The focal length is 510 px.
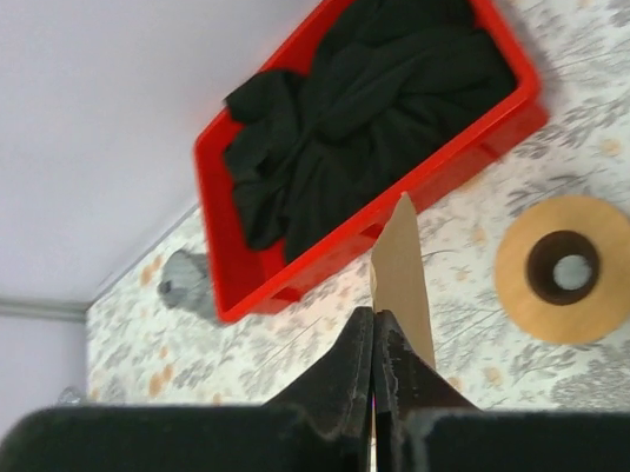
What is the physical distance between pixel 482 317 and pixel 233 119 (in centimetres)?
42.3

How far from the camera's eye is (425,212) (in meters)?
0.526

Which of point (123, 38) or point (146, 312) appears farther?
point (146, 312)

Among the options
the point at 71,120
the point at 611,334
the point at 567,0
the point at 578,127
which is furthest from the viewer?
the point at 71,120

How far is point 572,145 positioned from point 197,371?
1.939ft

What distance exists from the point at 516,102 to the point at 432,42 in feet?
0.418

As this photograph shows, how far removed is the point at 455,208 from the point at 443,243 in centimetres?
3.6

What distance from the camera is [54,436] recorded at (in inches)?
1.33

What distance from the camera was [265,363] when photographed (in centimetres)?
65.9

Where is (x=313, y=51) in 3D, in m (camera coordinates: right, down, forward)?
(0.000, -0.230, 0.645)

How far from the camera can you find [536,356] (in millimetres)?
408

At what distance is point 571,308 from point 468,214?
148 millimetres

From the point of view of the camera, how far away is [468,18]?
491 mm

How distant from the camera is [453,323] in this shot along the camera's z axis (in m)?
0.473

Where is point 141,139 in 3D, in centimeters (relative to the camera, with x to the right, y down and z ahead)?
(-23.9, -13.4, 75.0)

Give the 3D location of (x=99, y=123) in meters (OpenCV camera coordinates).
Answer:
(-0.280, -0.148, 0.712)

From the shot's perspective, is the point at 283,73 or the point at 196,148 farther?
the point at 196,148

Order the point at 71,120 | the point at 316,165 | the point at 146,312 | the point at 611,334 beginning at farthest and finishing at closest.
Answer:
the point at 146,312, the point at 71,120, the point at 316,165, the point at 611,334

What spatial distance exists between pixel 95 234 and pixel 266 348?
428 mm

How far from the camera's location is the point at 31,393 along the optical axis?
100.1 centimetres

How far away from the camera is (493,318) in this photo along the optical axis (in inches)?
17.48

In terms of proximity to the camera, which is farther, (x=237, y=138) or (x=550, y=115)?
(x=237, y=138)

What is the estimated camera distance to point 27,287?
1021mm
